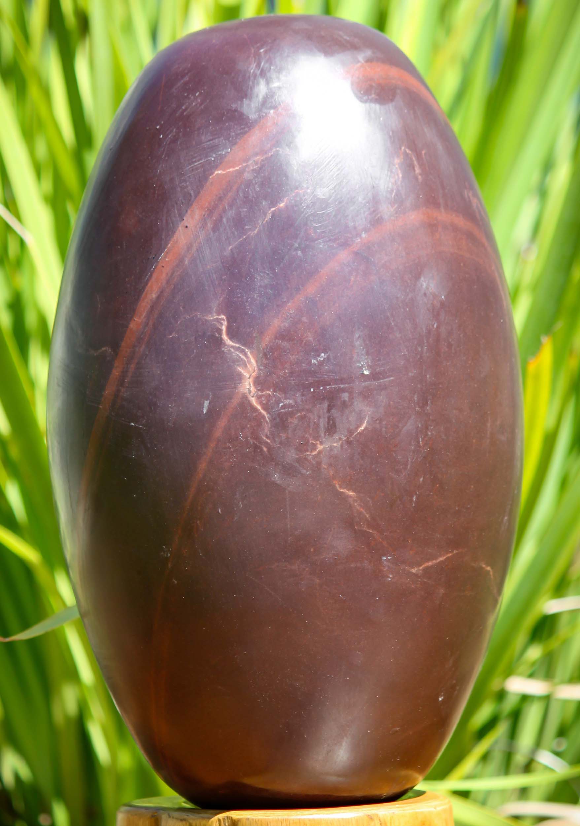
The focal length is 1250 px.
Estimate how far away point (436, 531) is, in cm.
39.6
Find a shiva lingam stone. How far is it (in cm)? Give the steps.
Position in the image: (285, 415)
Edges: (273, 16), (296, 802)
Size in the image = √((296 − 273)² + (802 − 16)²) = 786 px
Physical size ≈ 25.0 cm
Distance = focal length × physical size / size in the image = 1250 × 25.0 / 786 = 39.8 cm
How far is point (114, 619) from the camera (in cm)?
40.9
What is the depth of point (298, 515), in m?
0.383
